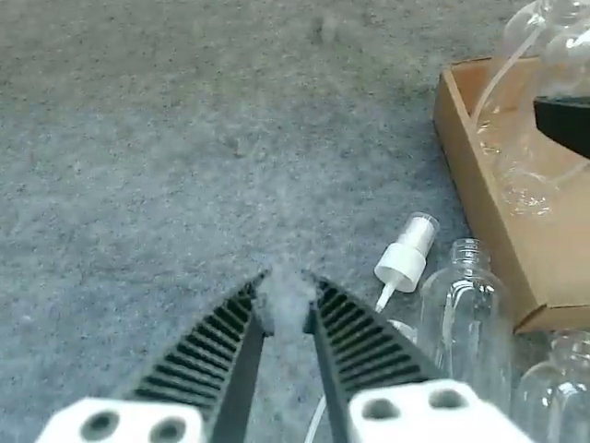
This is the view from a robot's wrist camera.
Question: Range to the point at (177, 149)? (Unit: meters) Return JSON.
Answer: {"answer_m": 0.290}

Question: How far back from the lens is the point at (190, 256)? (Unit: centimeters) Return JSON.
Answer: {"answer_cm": 24.7}

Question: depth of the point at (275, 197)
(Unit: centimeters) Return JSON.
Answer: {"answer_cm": 26.2}

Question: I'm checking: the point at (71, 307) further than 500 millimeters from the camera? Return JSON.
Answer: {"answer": false}

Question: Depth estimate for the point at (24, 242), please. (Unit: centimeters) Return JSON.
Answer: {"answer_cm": 26.3}

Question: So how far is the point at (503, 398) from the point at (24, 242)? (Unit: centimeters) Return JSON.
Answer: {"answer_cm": 28.4}

